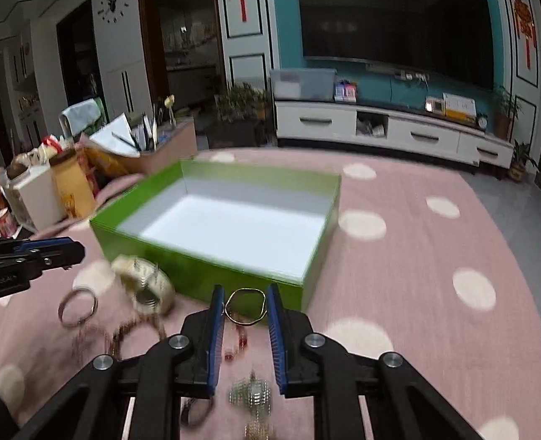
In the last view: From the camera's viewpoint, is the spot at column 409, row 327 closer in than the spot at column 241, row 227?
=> Yes.
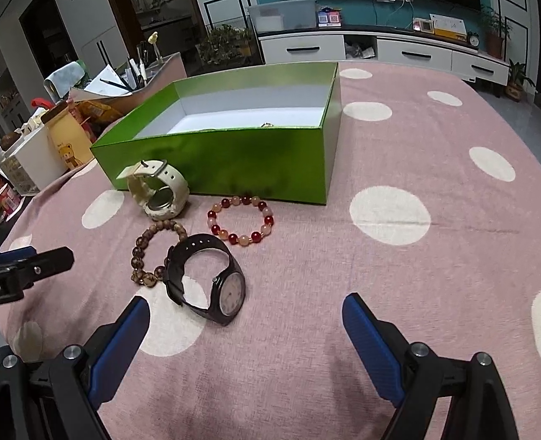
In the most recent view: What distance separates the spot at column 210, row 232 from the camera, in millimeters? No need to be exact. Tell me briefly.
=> 221mm, roughly.
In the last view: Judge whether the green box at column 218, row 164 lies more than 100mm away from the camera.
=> Yes.
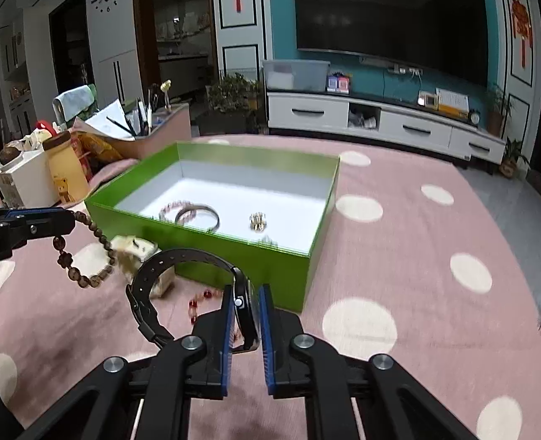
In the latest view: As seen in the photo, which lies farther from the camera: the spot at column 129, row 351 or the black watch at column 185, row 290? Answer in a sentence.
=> The black watch at column 185, row 290 is more distant.
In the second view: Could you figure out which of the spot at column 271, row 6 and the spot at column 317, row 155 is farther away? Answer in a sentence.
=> That would be the spot at column 271, row 6.
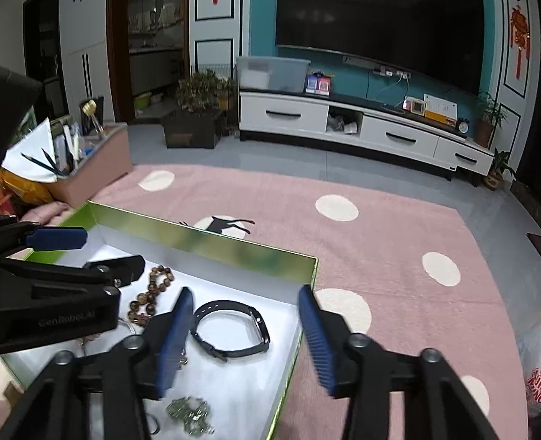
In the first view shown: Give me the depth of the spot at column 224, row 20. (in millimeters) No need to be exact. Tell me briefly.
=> Somewhere near 1720mm.
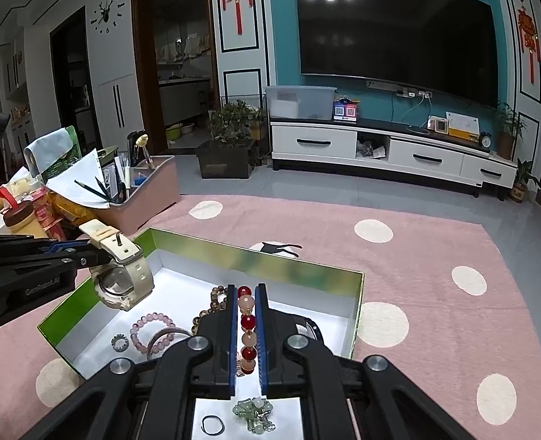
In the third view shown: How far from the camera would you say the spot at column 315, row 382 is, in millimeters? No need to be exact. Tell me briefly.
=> Approximately 57mm.
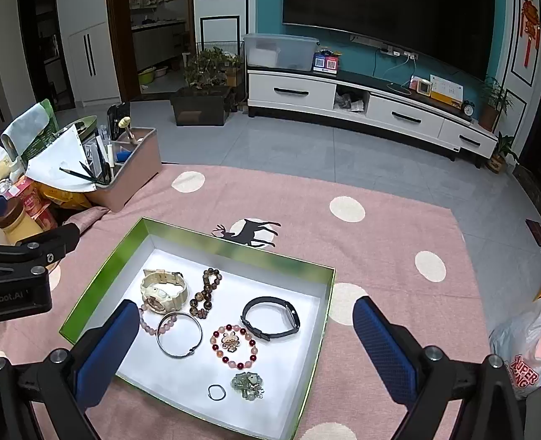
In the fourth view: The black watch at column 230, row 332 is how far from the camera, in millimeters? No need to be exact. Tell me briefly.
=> About 226mm.
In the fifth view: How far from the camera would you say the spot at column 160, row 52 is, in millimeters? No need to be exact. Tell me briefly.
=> Close to 3221mm.
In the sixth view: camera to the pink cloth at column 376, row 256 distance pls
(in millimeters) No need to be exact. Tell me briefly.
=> 406mm, roughly.
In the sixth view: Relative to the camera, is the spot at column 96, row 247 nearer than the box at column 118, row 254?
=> No.
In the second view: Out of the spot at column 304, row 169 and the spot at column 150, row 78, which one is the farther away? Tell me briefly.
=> The spot at column 150, row 78.
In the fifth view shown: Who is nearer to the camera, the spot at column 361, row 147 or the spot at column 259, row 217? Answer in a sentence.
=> The closer one is the spot at column 259, row 217.
